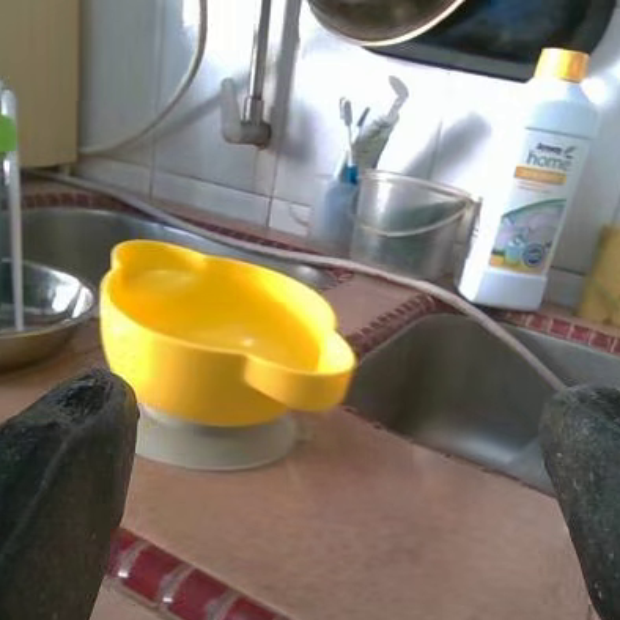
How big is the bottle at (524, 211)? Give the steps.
Physical size ≈ 22.2 cm
Edge pixels: (494, 305), (576, 52)
Size in pixels = √((576 − 494)² + (305 − 52)²) = 266 px
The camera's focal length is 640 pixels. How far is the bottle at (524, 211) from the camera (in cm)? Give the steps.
Depth = focal length × physical size / size in pixels = 640 × 22.2 / 266 = 53.4 cm
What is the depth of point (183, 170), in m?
0.836
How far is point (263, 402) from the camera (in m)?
0.262
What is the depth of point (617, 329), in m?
0.600
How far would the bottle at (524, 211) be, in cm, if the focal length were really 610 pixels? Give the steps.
Depth = focal length × physical size / size in pixels = 610 × 22.2 / 266 = 50.9 cm
